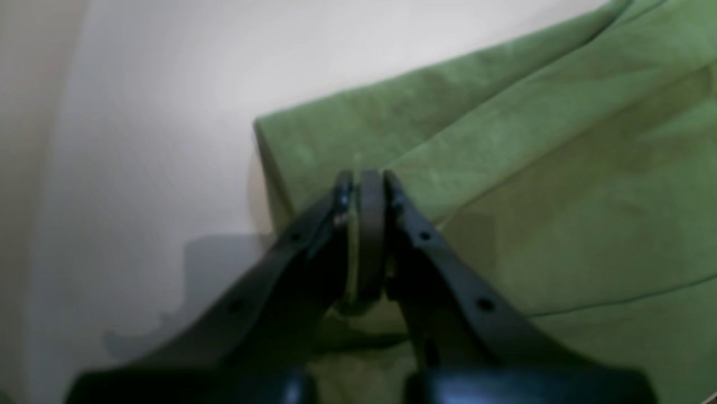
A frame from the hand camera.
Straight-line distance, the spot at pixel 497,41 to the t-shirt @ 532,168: 7 cm.
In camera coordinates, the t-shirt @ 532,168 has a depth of 15 cm.
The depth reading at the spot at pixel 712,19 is 15 cm.
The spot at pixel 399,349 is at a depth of 16 cm.
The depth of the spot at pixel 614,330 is 17 cm.
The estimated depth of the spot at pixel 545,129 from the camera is 15 cm.
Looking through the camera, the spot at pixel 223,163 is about 17 cm away.
